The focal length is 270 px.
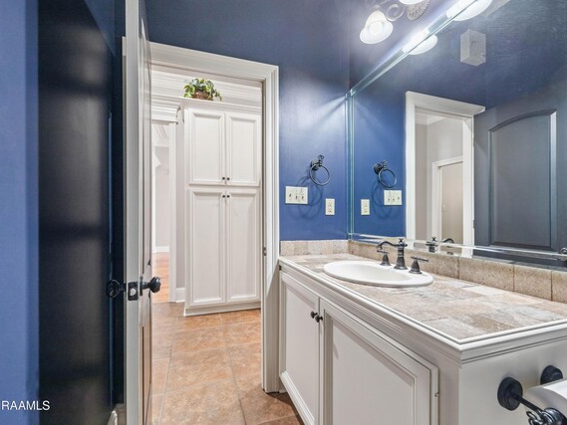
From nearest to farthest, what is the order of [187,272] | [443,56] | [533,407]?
[533,407] → [443,56] → [187,272]

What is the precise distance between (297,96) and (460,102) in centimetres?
97

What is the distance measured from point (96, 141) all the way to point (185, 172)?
1657 millimetres

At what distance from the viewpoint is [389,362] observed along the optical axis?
802 millimetres

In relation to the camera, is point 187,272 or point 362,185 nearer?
point 362,185

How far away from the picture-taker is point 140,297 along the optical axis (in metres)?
0.93

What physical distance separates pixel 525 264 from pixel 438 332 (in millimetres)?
578

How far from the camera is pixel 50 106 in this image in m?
0.78

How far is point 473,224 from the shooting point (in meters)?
1.15

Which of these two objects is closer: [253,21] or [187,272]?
[253,21]

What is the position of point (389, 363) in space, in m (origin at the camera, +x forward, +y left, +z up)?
(0.80, -0.31, -0.45)

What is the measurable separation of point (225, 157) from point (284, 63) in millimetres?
1341

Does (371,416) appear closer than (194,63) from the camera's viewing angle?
Yes

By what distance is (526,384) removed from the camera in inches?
26.1

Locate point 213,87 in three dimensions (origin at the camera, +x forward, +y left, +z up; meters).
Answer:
(2.99, 0.78, 1.40)

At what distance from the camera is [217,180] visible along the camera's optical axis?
288cm

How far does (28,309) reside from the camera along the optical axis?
65cm

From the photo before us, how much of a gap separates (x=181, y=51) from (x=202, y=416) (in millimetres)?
2075

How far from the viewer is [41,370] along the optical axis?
70 centimetres

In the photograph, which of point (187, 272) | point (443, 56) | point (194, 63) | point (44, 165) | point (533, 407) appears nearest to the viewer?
point (533, 407)

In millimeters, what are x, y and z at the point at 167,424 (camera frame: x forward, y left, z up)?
(1439, 621, -1138)

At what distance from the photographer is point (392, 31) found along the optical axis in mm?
1625

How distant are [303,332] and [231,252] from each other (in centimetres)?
169
